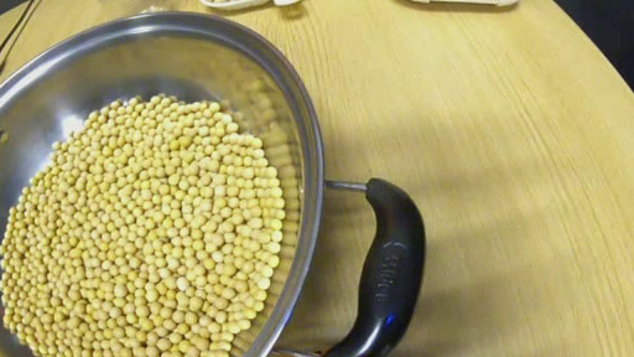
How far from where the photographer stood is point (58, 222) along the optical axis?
0.210m

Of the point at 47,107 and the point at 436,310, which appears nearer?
the point at 436,310

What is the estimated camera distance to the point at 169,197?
0.687ft

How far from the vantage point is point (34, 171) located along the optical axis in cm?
23.2

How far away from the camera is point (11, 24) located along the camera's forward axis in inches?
16.59

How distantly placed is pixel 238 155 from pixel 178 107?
61 mm

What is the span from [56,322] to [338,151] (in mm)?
191

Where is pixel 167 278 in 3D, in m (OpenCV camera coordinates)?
(-0.073, 0.054, 0.185)

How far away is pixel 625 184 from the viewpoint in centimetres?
19.1

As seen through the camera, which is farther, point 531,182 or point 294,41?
point 294,41

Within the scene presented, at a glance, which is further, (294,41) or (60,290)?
(294,41)

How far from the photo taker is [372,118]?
23.2 cm

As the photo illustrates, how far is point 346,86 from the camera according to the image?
0.247 m

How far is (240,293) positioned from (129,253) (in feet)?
0.232

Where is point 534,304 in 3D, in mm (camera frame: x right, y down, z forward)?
(103, 64, 164)

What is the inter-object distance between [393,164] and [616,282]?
0.141m

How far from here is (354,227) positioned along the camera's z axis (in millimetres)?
196

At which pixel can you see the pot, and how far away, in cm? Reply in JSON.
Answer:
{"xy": [119, 228], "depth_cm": 20.5}
